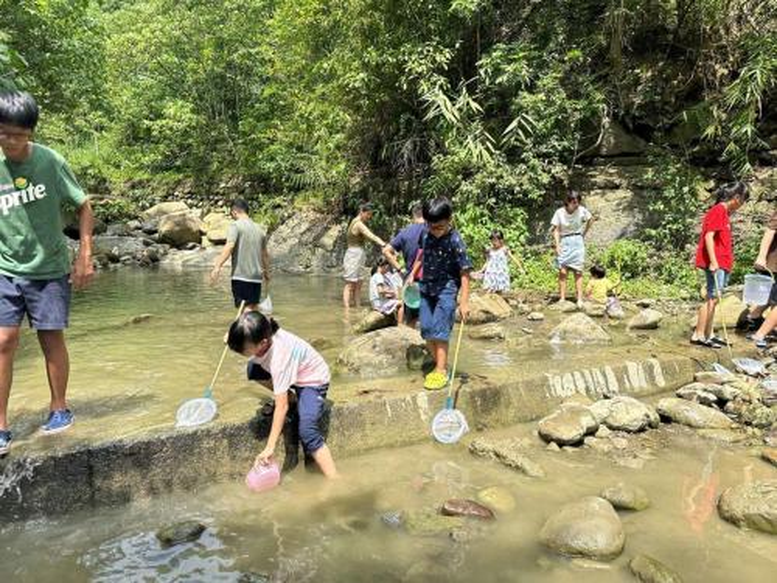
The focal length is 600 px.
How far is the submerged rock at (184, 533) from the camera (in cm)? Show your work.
Edges: (156, 539), (206, 527)
Physical size ≈ 30.1 cm
Size in pixels = √((206 - 156)² + (539 - 527)²) = 51 px
Distance from the camera = focal length × physical size / size in pixels = 600 × 30.1 / 51 = 354.1 cm
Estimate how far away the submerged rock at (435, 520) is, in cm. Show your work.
Edges: (402, 526), (462, 522)
Physical size ≈ 37.2 cm
Size in pixels = √((462 - 402)² + (526 - 522)²) = 60 px
Distance from the camera = focal length × physical size / size in pixels = 600 × 37.2 / 60 = 372.0 cm
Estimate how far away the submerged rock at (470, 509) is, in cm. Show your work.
Edges: (439, 508), (494, 514)
Physical size ≈ 34.8 cm
Size in pixels = √((494 - 439)² + (514 - 508)²) = 55 px
Distance from the camera = focal length × physical size / size in pixels = 600 × 34.8 / 55 = 379.6 cm
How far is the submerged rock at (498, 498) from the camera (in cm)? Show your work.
Edges: (482, 489), (513, 509)
Physical size ≈ 24.9 cm
Size in pixels = √((513 - 482)² + (509 - 489)²) = 37 px
Distance from the camera = focal length × physical size / size in pixels = 600 × 24.9 / 37 = 403.8 cm
